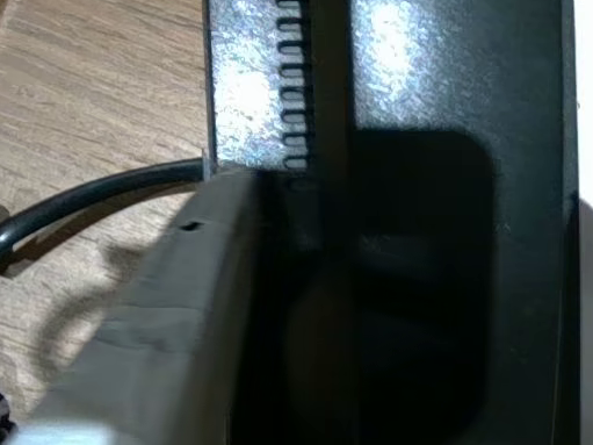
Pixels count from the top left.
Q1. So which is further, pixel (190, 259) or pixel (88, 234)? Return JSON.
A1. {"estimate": "pixel (88, 234)"}

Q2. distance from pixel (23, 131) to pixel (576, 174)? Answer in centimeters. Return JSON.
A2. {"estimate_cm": 12}

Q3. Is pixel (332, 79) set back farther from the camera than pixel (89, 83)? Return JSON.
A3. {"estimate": false}

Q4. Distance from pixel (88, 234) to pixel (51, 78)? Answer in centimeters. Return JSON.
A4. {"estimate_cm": 4}

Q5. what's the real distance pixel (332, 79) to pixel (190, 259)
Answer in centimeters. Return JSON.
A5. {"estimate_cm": 3}

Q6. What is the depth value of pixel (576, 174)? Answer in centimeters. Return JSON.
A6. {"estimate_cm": 15}

